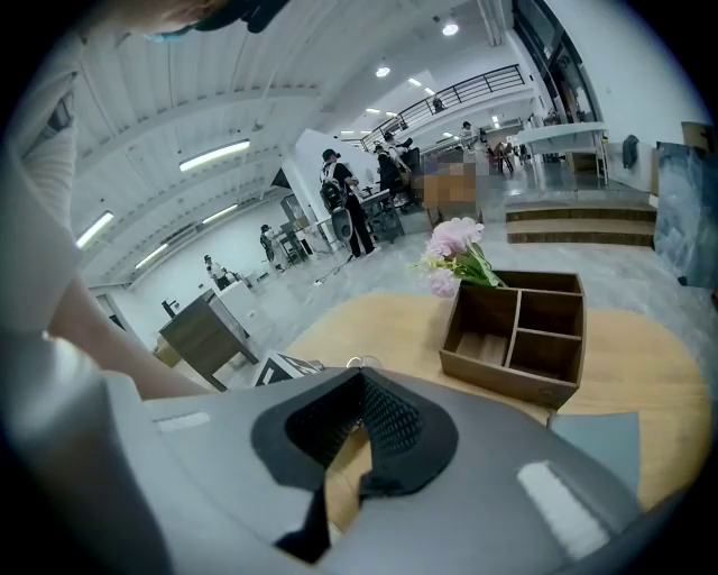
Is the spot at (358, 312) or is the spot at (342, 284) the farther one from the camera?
Looks like the spot at (342, 284).

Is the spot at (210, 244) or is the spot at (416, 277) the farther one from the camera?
Looks like the spot at (210, 244).

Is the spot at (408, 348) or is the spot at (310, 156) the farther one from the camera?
Looks like the spot at (310, 156).

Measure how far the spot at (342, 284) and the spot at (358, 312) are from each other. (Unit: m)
1.41 m or so.

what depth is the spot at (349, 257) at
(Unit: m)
Close to 2.74 m.

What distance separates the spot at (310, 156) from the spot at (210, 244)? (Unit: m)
Around 3.67 m, point to point.

